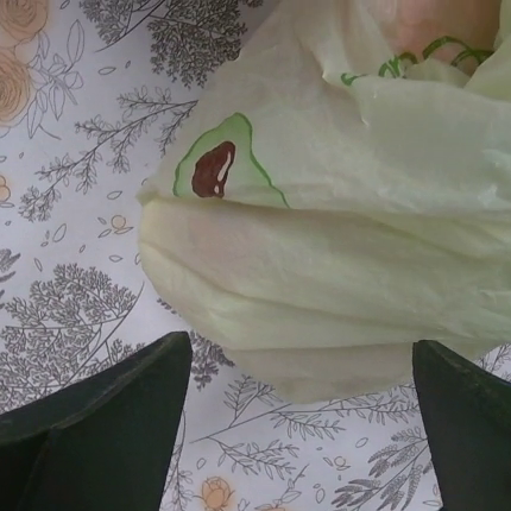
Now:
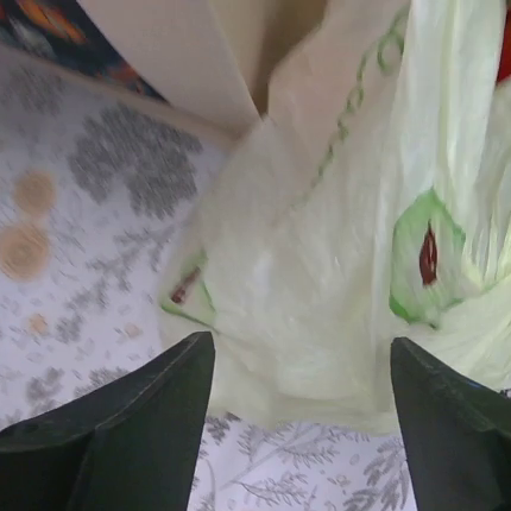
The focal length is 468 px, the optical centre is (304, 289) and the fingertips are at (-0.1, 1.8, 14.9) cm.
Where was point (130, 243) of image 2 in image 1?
[139, 108]
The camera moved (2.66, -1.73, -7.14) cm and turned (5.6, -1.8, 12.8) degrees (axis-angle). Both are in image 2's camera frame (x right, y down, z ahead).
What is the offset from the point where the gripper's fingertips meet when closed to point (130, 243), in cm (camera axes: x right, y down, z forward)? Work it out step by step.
Match in image 1: (139, 108)
Lens distortion: small
Without the rotation = (139, 108) rotated by (-5.6, 1.8, -12.8) degrees = (130, 197)
Shift in y = 197 - 243 = -46 px
Pixels from centre = 197 - 289 = -92 px
Depth = (focal length * move down - pixels from centre * move ahead) / shift = (468 * (-1.73) - (-92) * (-7.14)) / (-46) = (-809.64 - 656.88) / (-46) = -1466.52 / (-46) = 31.9 cm
Right of the camera = (x - centre x) * depth / focal length = (130 - 304) * 31.9 / 468 = -11.9 cm
Down from the camera = (y - centre y) * depth / focal length = (243 - 289) * 31.9 / 468 = -3.1 cm
From the fingertips = (right, down, depth) - fingertips = (-11.9, -3.1, 31.9) - (-0.1, 1.8, 14.9) = (-11.8, -4.9, 17.0) cm
Would closing now pinch that exact spot? no
